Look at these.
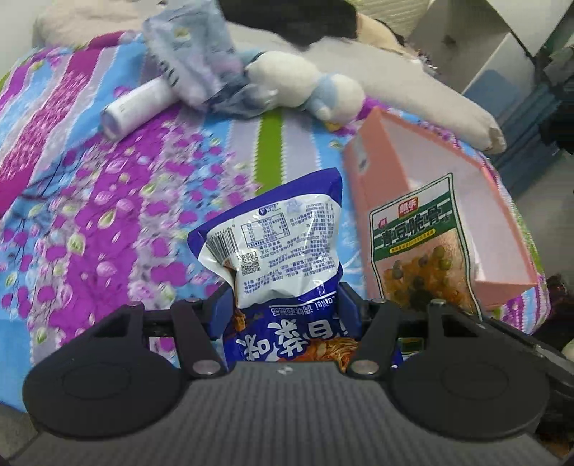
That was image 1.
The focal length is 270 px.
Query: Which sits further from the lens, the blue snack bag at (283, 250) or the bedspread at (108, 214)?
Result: The bedspread is further away.
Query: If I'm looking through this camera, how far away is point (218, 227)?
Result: About 15.1 centimetres from the camera.
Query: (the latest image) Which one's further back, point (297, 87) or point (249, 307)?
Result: Point (297, 87) is the more distant one.
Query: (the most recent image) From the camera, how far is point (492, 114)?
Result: Somewhere near 132.1 centimetres.
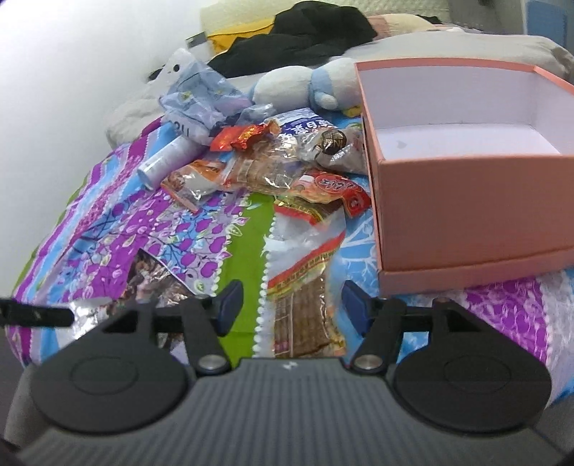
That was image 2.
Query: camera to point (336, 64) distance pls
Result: It's about 41.2 centimetres away.
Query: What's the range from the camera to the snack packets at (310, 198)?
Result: The snack packets at (310, 198) sits about 28.0 centimetres away.
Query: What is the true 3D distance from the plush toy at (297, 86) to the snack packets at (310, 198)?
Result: Roughly 26.5 centimetres.
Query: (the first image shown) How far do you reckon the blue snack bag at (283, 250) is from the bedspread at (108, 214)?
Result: Roughly 23.6 centimetres.
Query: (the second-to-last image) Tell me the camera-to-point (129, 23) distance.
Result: Maybe 42.1 centimetres.
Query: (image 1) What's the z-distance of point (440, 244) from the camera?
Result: About 17.6 centimetres.
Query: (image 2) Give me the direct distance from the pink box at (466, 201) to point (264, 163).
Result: About 27.3 centimetres.
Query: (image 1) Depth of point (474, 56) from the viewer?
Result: Point (474, 56) sits about 135.5 centimetres away.
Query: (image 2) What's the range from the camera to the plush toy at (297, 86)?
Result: 43.1 centimetres, roughly.
